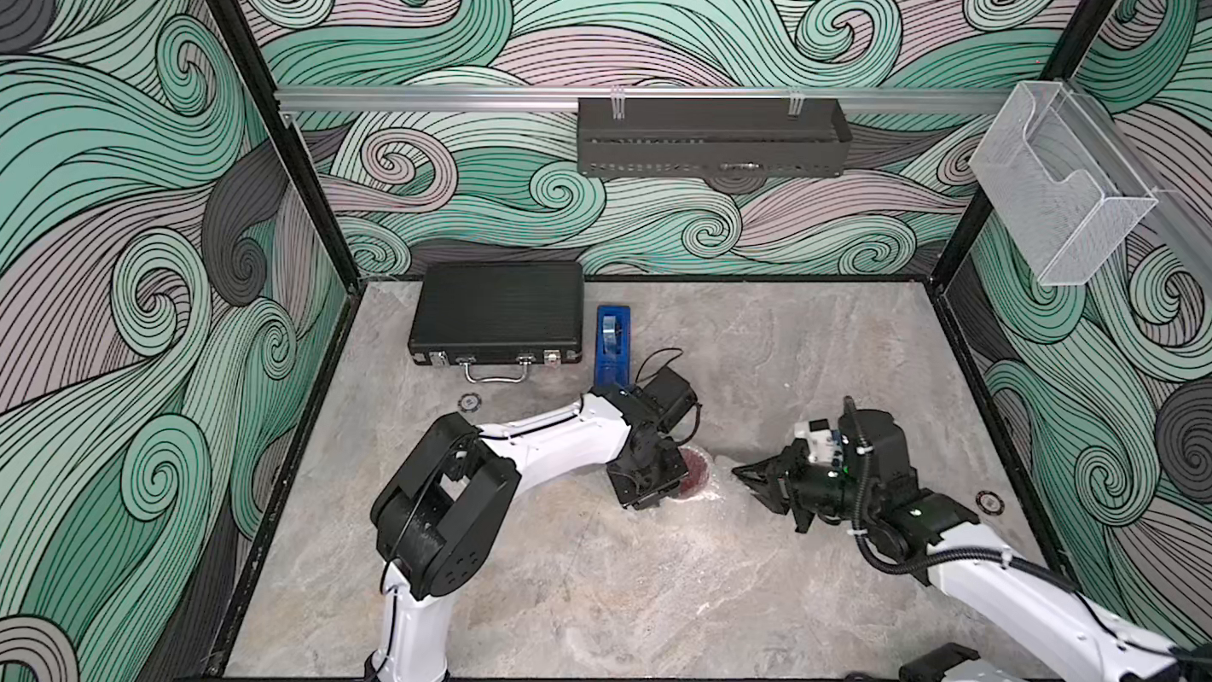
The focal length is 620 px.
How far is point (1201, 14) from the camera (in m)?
0.73
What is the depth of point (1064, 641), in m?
0.47
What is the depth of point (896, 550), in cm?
60.4
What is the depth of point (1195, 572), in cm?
73.2
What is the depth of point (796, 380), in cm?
107.9
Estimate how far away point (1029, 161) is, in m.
0.86
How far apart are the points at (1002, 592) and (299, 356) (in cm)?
107.5
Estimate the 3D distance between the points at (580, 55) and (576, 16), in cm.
6.1
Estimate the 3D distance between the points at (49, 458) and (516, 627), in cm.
54.7
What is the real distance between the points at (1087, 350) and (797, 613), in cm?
56.5
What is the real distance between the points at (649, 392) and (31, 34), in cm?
72.1
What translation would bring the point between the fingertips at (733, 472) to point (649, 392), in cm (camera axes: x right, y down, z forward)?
-11.2, -11.0, -5.2
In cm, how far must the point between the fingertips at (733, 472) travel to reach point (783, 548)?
17.2
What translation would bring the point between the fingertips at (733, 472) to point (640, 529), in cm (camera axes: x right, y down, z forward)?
-11.7, 10.6, 9.6
